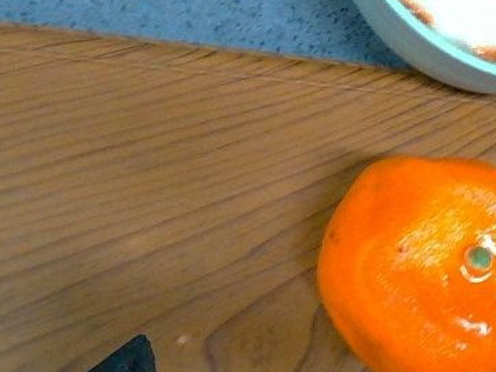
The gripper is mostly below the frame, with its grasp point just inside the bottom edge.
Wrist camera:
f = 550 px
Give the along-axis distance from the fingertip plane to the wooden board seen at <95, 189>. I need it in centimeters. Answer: about 9.0 cm
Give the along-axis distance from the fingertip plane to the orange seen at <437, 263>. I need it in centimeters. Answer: about 4.8 cm
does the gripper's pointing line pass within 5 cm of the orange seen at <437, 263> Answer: yes
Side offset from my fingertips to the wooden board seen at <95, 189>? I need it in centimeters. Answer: left 8.7 cm
